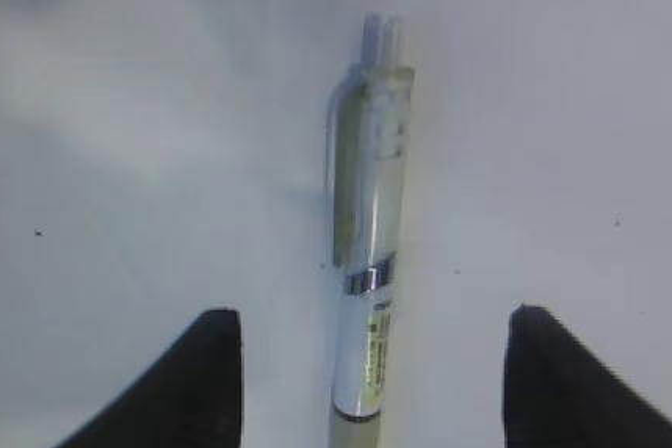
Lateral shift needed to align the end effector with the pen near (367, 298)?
left 0.1 centimeters
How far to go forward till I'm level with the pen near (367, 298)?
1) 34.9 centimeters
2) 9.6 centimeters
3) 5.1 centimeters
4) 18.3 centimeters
3)
